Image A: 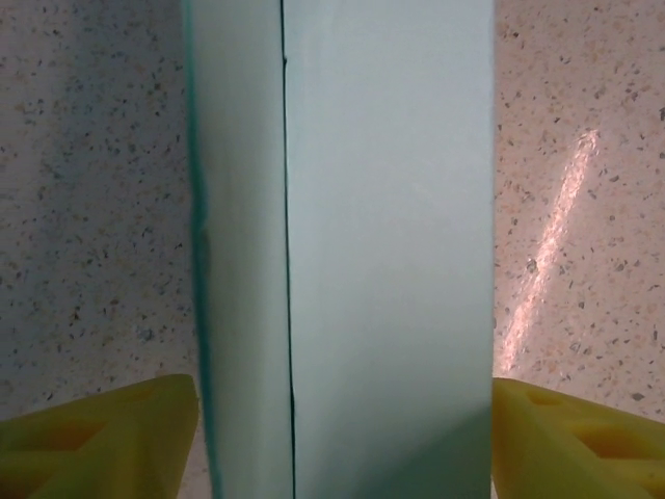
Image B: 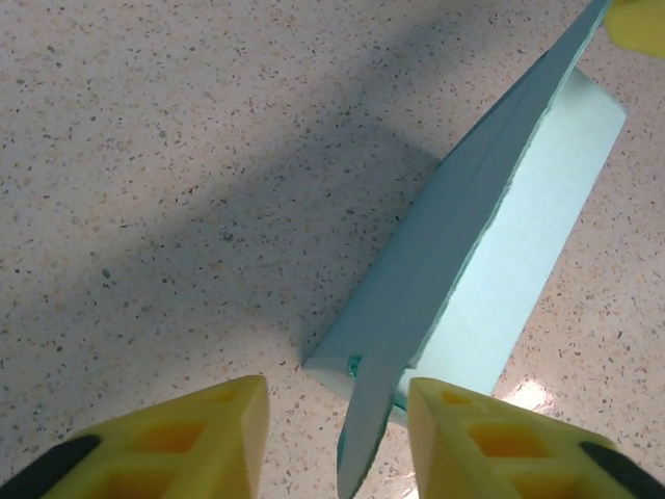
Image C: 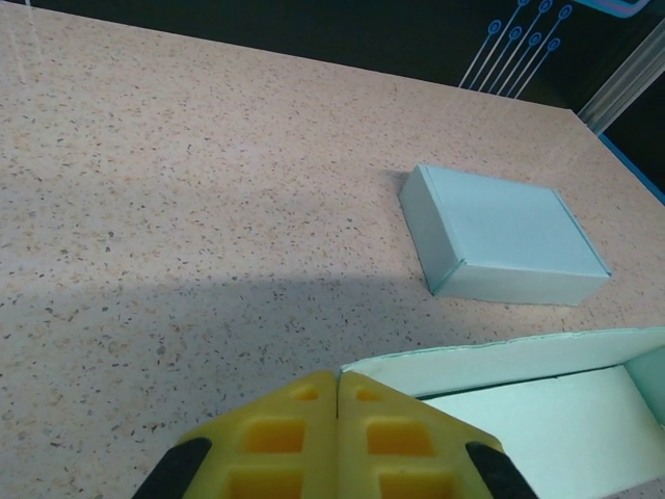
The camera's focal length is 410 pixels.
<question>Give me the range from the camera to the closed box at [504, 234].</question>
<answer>~31.2 cm</answer>
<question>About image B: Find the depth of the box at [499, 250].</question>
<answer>~13.3 cm</answer>
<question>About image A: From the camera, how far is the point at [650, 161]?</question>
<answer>~17.3 cm</answer>
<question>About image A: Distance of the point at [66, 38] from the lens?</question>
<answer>~17.6 cm</answer>
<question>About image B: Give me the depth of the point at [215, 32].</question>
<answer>~25.8 cm</answer>
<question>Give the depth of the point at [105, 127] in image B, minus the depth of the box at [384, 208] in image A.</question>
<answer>15.7 cm</answer>
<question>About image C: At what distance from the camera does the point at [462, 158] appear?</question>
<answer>~44.9 cm</answer>
